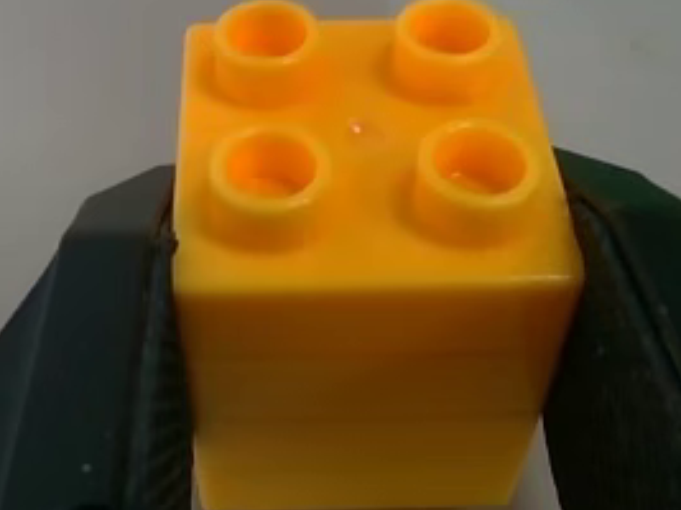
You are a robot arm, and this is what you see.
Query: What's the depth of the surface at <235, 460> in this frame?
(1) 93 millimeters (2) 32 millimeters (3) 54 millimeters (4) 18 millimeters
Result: (1) 93 millimeters
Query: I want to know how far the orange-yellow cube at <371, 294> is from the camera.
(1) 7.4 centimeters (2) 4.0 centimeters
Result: (1) 7.4 centimeters
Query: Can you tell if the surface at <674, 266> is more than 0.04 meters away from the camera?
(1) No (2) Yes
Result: (2) Yes
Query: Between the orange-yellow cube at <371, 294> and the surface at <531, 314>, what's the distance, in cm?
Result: 1.3 centimeters
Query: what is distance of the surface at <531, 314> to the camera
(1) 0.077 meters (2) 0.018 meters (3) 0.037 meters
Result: (1) 0.077 meters
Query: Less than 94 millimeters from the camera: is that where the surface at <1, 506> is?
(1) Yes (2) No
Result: (1) Yes
